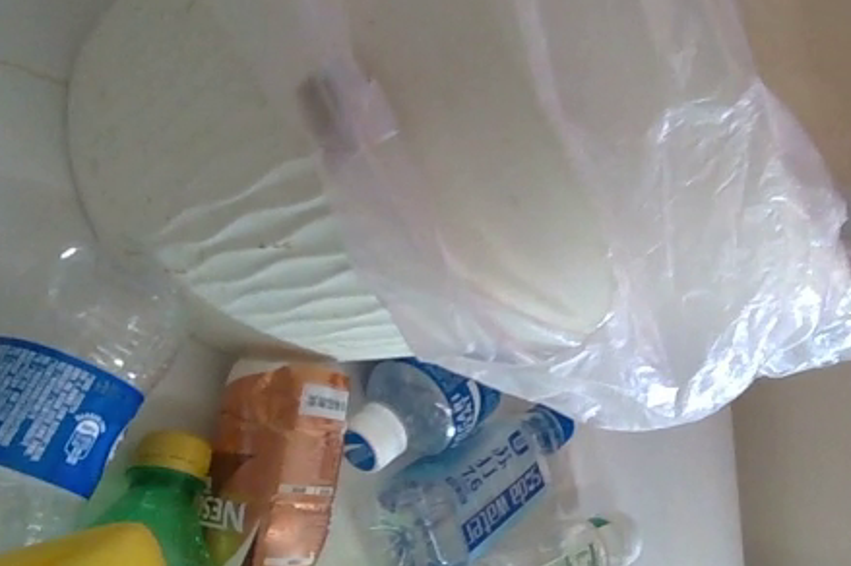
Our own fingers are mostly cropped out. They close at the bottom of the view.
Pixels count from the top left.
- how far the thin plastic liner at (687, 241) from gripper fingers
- 9.1 centimeters
